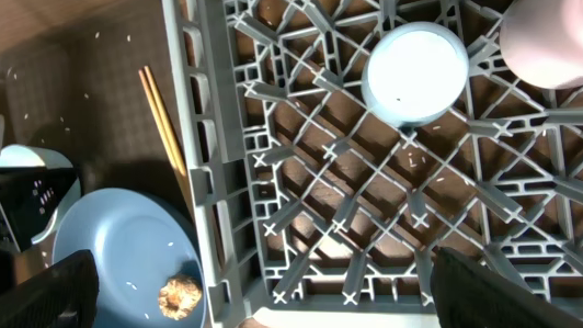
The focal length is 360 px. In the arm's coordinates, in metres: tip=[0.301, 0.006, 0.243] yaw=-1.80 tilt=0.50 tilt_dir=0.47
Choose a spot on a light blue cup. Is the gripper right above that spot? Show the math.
Light blue cup: at (415, 71)
Going straight down, the gripper lands at: (357, 172)
Error right in the image ≈ 0.043 m
Error up in the image ≈ 0.075 m
Image right, in the arm's axes = (cos(yaw), sin(yaw)) = (cos(-1.80), sin(-1.80)) = (-0.227, -0.974)
Image up, in the arm's axes = (-sin(yaw), cos(yaw)) = (0.974, -0.227)
Move = error right × image right + error up × image up = 0.043 × (-0.227, -0.974) + 0.075 × (0.974, -0.227) = (0.063, -0.059) m
Goal = tip + move = (0.301, 0.006) + (0.063, -0.059) = (0.364, -0.053) m
Distance to move = √(0.063² + (-0.059)²) = 0.086 m
Lined up (within 0.02 m)? 0.086 ≥ 0.02, so no
